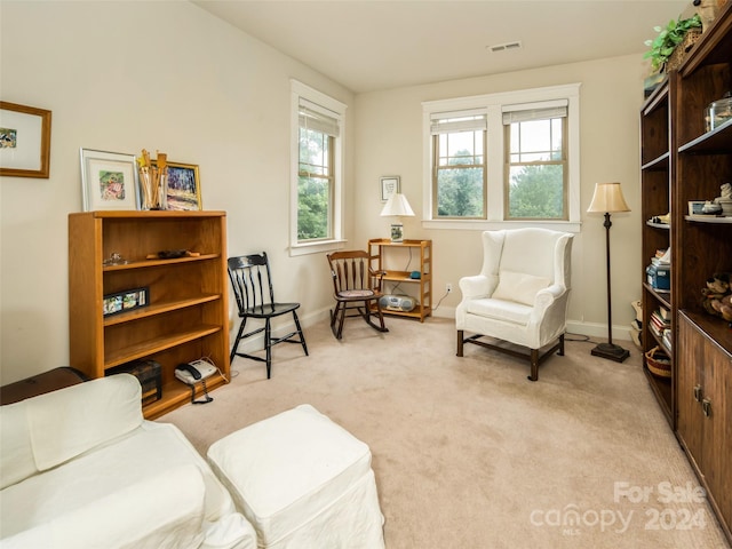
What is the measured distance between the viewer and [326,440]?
1.43m

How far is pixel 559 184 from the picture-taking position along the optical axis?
4.11m

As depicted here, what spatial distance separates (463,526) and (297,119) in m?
3.64

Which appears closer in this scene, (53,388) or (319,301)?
(53,388)

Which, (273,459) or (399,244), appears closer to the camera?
(273,459)

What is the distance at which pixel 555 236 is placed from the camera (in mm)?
3344

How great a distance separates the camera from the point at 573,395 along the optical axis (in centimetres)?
265

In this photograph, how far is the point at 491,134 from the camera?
428cm

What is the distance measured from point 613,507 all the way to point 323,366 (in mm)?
2069

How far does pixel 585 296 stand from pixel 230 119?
3691mm

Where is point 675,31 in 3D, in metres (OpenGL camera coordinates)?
(1.64, 1.28, -2.12)

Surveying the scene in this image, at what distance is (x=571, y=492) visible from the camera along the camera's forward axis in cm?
173

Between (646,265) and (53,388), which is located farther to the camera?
(646,265)

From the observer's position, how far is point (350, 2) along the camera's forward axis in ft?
9.32

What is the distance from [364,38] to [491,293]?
2.47 m

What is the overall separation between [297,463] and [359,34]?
334cm

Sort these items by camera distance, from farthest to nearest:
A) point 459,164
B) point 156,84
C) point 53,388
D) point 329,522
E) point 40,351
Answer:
point 459,164
point 156,84
point 40,351
point 53,388
point 329,522

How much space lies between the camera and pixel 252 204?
3.48 m

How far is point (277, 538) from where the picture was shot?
114 centimetres

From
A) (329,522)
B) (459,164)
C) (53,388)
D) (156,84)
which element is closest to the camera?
(329,522)

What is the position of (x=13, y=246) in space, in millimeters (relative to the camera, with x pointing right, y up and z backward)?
(-1743, 138, -1977)

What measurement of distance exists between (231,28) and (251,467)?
3278 millimetres

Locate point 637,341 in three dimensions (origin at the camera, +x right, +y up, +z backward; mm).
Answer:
(2441, -601, -3596)
